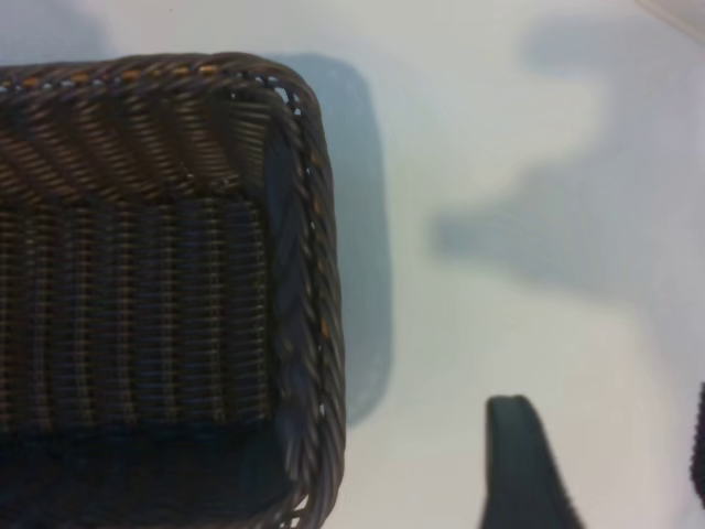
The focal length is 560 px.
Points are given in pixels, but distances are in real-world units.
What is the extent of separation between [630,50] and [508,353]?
217 millimetres

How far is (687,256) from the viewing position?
1.137 feet

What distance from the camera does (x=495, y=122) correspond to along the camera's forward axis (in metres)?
0.36

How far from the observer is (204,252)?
0.34m

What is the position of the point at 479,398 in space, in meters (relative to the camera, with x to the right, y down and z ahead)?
(0.072, 0.086, 0.332)

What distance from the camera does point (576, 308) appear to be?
1.120 ft

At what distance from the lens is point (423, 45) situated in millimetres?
376

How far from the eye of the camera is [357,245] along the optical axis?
0.35 meters

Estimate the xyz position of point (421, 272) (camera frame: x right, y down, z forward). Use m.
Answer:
(0.040, 0.013, 0.346)

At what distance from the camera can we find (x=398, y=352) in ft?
1.11

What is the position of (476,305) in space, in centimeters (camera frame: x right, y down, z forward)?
(7.3, 3.2, 34.2)

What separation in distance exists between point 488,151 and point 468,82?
4.9 cm

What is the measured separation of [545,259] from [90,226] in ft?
0.91

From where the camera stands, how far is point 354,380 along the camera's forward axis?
0.34 m

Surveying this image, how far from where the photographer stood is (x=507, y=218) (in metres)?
0.35

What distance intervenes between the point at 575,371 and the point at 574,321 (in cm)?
3.0

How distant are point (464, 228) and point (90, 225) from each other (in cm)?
22.6
